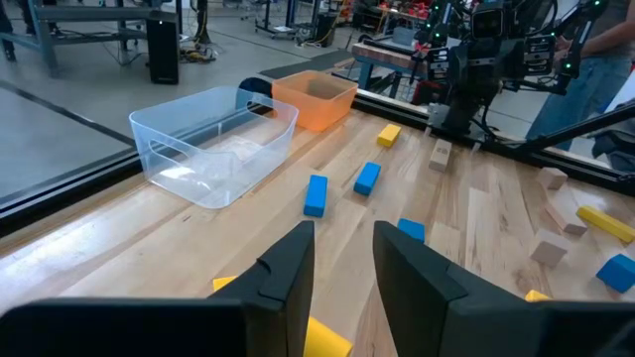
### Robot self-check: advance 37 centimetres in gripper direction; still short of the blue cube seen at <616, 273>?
No.

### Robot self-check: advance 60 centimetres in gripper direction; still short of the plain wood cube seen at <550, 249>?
No.

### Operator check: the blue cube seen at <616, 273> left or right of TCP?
right

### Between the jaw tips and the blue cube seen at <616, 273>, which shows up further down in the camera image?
The blue cube seen at <616, 273>.

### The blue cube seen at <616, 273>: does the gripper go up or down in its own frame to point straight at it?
Down.

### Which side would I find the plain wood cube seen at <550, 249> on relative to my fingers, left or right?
right

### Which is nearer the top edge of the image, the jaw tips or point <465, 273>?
The jaw tips.

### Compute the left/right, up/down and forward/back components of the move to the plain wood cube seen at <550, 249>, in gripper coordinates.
27.2 centimetres to the right; 15.7 centimetres down; 24.4 centimetres forward.

